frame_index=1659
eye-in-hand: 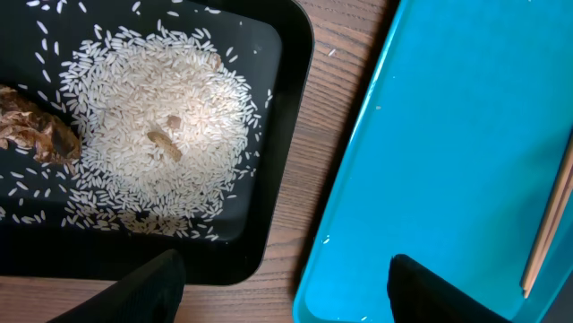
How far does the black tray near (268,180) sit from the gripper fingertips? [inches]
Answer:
4.6
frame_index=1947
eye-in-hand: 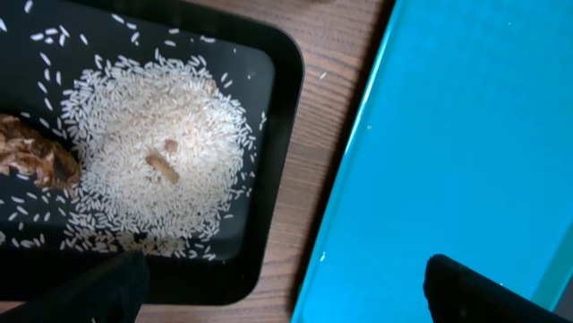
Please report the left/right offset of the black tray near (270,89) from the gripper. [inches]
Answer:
left: 0.5
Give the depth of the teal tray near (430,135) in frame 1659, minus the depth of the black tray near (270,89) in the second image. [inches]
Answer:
1.4
